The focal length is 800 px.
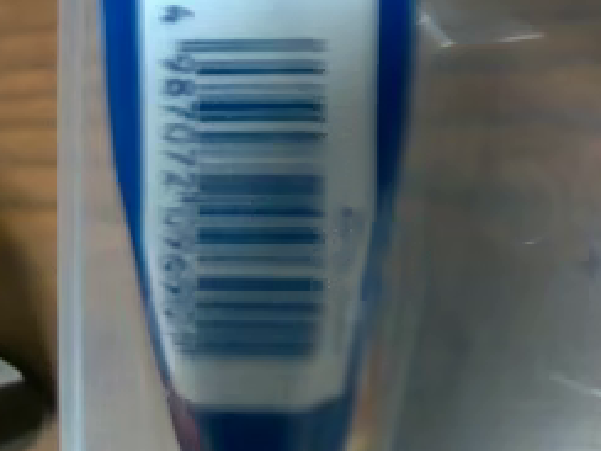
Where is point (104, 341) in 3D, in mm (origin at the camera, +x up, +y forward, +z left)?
(-39, 264, 66)

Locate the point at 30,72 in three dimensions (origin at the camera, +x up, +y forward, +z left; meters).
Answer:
(0.052, 0.271, 0.092)

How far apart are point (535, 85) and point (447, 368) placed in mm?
77

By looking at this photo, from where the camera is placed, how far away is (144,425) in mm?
259

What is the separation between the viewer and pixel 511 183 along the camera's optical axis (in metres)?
0.21

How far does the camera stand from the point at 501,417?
0.694 ft

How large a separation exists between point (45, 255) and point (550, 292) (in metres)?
0.17

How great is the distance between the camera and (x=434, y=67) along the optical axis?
215 millimetres

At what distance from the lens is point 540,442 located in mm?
207

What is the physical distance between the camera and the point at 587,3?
200 mm

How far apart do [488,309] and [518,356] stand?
14 mm

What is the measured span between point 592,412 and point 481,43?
0.322ft

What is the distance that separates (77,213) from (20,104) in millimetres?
44

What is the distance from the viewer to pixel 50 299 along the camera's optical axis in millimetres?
273

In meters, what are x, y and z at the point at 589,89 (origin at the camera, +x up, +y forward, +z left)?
(0.033, 0.200, -0.070)

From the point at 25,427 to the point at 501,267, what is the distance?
16.0cm

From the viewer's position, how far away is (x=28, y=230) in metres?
0.28

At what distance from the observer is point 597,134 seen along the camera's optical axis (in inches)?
7.85

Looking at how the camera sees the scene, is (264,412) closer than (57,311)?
Yes
